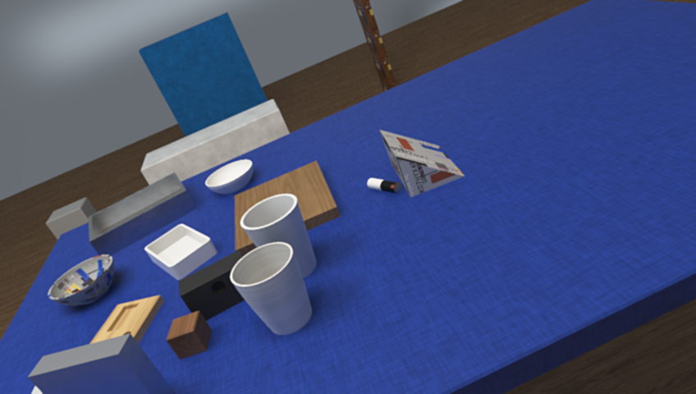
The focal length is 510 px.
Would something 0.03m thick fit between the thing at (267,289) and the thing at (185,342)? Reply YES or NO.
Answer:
YES
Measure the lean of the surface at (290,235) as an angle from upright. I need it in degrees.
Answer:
7
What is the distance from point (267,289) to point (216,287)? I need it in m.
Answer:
0.13
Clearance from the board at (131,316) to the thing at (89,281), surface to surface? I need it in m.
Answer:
0.05
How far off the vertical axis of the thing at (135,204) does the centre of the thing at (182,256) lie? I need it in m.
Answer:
0.20
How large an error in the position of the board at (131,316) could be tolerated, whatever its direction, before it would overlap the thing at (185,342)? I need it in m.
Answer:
0.07
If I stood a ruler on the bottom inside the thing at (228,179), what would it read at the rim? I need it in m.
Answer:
0.02
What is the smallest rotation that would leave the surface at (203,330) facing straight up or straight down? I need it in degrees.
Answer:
90
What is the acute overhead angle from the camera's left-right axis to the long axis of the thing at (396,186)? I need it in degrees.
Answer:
47
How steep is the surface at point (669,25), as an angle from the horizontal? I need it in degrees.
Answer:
0
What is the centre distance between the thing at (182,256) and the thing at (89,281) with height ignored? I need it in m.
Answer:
0.14
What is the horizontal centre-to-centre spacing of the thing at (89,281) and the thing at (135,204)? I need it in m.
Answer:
0.19
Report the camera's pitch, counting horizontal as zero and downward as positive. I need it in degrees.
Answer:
27
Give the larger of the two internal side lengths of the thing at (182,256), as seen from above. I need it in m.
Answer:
0.10
